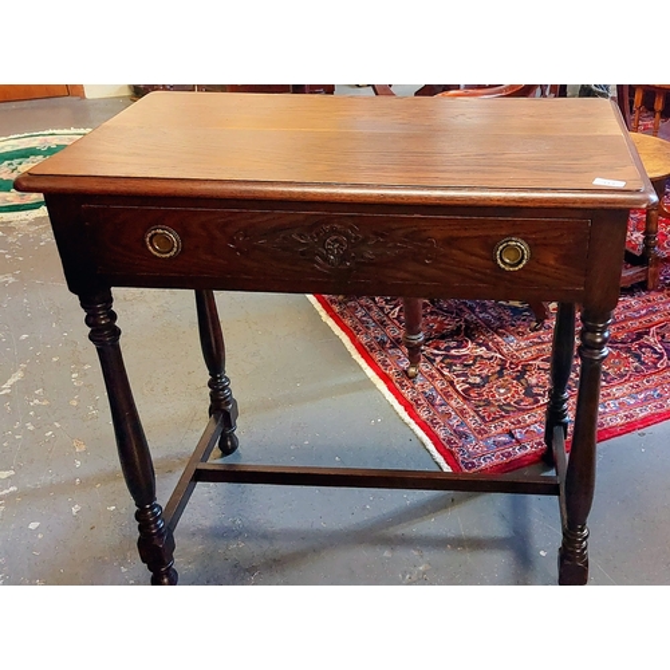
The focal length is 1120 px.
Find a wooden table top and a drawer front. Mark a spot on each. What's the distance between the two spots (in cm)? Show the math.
Wooden table top: at (354, 150), depth ≈ 162.4 cm
Drawer front: at (337, 249), depth ≈ 155.6 cm
Difference in the image plane ≈ 15.1 cm
Depth difference = 162.4 − 155.6 = 6.8 cm
Distance = √(difference in the image plane² + depth difference²) = √(15.1² + 6.8²) = 16.6 cm
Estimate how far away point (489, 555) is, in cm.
197.9
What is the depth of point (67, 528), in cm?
208.0
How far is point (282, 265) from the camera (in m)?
1.586
